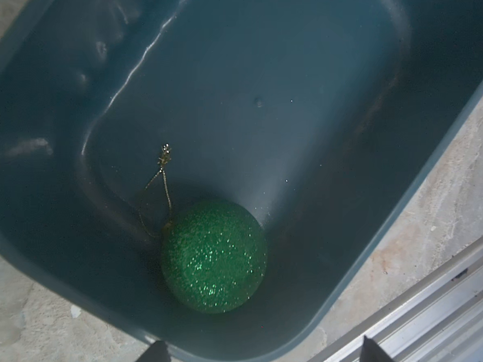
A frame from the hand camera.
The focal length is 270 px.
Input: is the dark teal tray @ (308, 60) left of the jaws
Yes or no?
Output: No
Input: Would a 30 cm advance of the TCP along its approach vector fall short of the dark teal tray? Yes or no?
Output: No
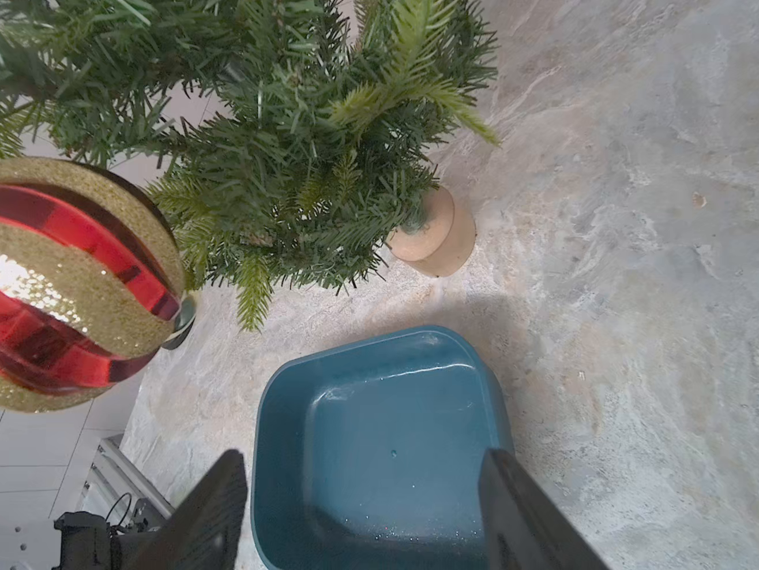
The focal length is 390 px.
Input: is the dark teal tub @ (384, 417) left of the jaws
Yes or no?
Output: No
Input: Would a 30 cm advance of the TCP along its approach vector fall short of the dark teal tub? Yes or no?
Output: No
